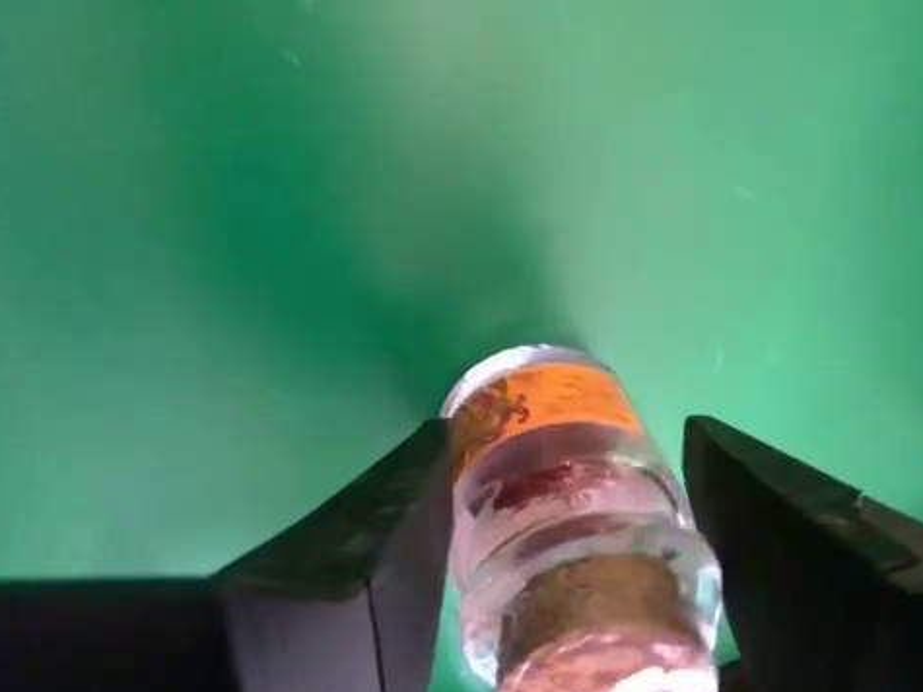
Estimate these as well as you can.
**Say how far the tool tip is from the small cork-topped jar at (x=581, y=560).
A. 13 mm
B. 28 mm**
B

